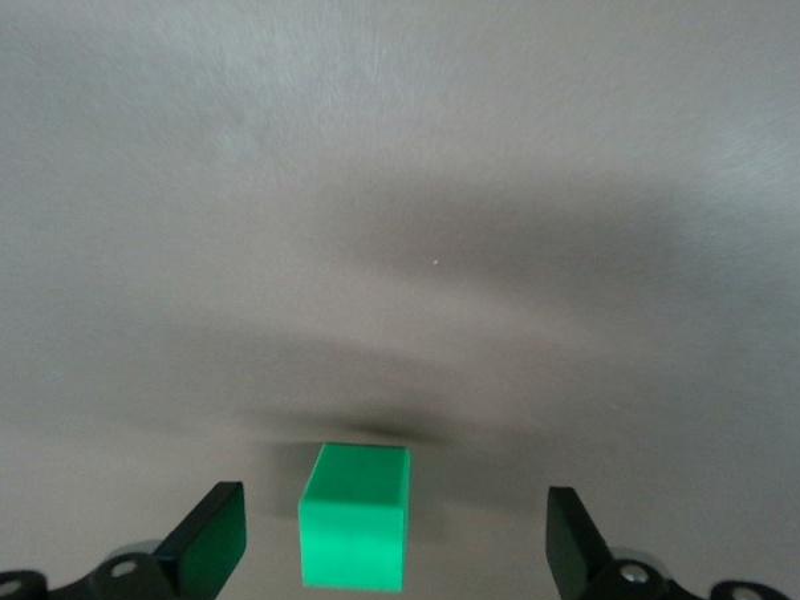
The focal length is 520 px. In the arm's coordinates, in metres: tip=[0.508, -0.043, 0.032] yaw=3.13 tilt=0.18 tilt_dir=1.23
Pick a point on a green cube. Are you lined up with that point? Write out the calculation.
Green cube: pixel (353, 534)
Spot straight below the gripper: (396, 517)
Offset right in the image ≈ -0.014 m
Offset up in the image ≈ -0.006 m
Image right, in the arm's axes = (cos(yaw), sin(yaw)) = (cos(3.13), sin(3.13)) = (-1.000, 0.012)
Image up, in the arm's axes = (-sin(yaw), cos(yaw)) = (-0.012, -1.000)
Move = offset right × image right + offset up × image up = -0.014 × (-1.000, 0.012) + (-0.006) × (-0.012, -1.000) = (0.014, 0.006) m
Target = tip + move = (0.508, -0.043) + (0.014, 0.006) = (0.522, -0.037) m
Distance to move = √(0.014² + 0.006²) = 0.015 m
Lined up (within 0.02 m)? 0.015 < 0.02, so yes
